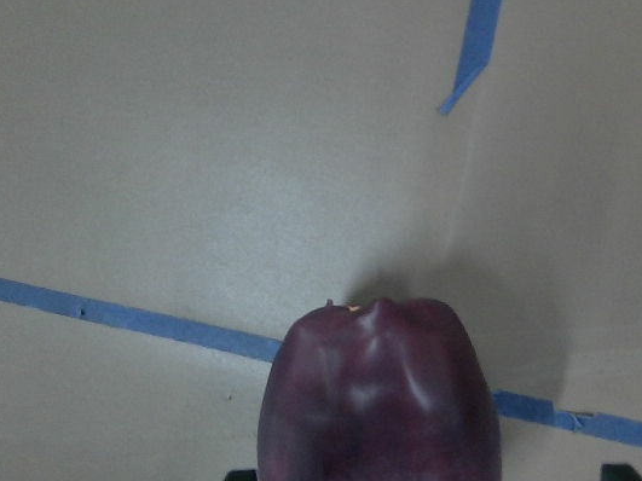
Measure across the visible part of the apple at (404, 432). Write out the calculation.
True size ≈ 7.3 cm
Edges: (258, 432), (499, 432)
Apparent size = 499 − 258 = 241 px
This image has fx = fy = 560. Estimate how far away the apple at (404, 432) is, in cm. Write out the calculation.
Depth = focal length × true size ÷ apparent size = 560 × 7.3 ÷ 241 = 17.0 cm
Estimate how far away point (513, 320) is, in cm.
20.3
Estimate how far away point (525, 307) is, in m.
0.201
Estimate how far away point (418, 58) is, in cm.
18.9
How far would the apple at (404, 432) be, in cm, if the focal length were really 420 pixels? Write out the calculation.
Depth = focal length × true size ÷ apparent size = 420 × 7.3 ÷ 241 = 12.7 cm
